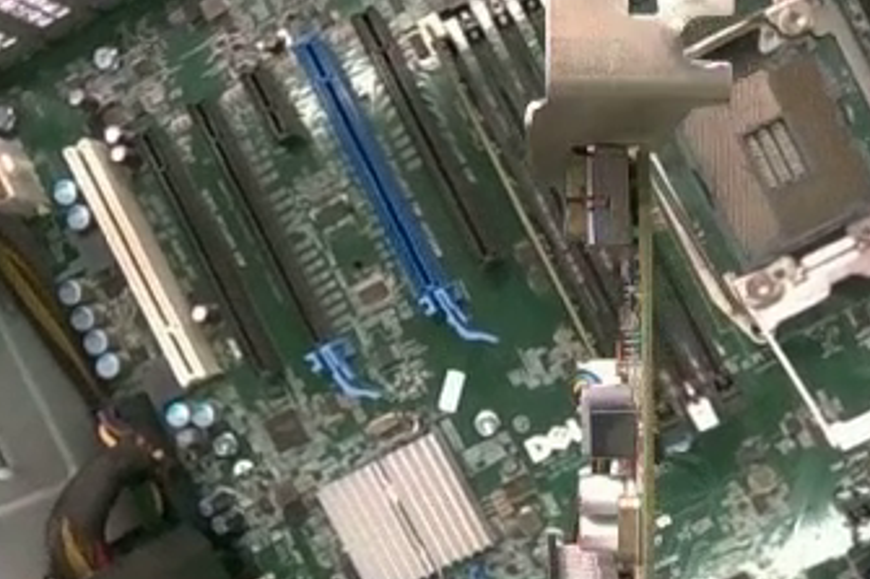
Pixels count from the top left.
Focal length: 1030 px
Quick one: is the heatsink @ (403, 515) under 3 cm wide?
nope
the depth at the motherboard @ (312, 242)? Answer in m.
0.34 m, roughly.
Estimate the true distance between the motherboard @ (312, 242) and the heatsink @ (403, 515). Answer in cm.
About 9 cm.
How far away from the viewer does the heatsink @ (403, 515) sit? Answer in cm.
The depth is 33 cm.
